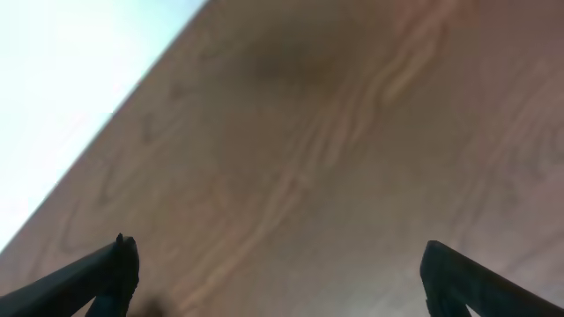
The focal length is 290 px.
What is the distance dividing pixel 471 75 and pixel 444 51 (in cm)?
4.4

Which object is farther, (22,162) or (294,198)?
(22,162)

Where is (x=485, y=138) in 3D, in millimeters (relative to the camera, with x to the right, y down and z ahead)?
(240, -22, 331)

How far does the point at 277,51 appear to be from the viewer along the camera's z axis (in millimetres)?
430

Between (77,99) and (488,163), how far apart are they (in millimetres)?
573

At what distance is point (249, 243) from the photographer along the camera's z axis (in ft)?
1.30

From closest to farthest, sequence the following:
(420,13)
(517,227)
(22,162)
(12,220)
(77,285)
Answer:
(77,285) → (517,227) → (420,13) → (22,162) → (12,220)

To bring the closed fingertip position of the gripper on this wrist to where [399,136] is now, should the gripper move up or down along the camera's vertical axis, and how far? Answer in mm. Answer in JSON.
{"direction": "up", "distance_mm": 60}

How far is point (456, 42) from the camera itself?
35.6 centimetres

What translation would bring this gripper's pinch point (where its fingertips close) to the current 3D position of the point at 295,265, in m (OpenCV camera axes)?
(0.021, 0.106, 0.278)

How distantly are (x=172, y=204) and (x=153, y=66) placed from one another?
24.4cm

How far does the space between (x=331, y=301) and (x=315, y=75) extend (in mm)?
301

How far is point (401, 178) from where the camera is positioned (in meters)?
0.35

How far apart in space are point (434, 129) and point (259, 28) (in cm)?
29.4

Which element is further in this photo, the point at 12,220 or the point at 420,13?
the point at 12,220

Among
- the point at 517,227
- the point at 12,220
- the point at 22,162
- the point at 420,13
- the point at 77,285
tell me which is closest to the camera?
the point at 77,285

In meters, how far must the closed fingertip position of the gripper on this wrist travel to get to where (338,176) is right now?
0.29

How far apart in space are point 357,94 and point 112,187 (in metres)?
0.42

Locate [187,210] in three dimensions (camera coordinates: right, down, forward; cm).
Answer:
(-14.0, 8.0, 43.4)

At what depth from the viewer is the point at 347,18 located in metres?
0.40

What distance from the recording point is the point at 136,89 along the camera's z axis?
500mm

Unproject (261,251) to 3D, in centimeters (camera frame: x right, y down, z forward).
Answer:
(-2.5, 12.8, 38.9)

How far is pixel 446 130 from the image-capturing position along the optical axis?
0.34 metres

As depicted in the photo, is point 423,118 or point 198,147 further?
point 198,147

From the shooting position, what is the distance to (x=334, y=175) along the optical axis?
1.233 ft

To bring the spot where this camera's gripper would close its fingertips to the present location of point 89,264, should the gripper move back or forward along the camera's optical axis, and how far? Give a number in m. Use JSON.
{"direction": "back", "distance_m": 0.022}

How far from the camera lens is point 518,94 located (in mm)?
327
